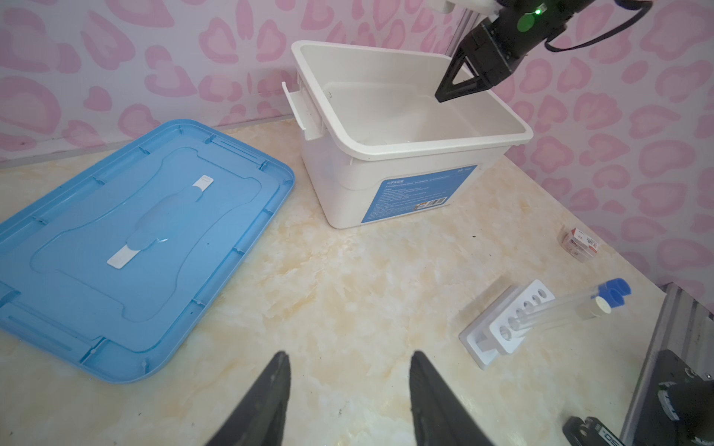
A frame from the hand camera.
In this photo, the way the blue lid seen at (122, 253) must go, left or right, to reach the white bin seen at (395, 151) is right.
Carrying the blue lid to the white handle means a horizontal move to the right in the frame.
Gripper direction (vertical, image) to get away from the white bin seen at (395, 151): down.
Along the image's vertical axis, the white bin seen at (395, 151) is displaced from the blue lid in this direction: up.
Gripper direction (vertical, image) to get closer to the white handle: up.
